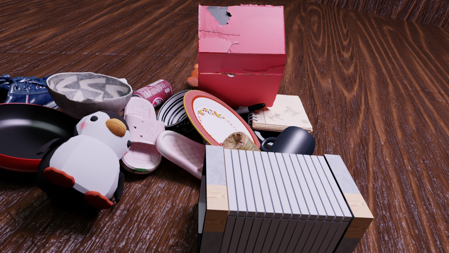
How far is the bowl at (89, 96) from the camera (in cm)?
72.7
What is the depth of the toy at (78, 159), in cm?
59.5
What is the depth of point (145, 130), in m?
0.692
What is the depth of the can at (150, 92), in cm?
88.3
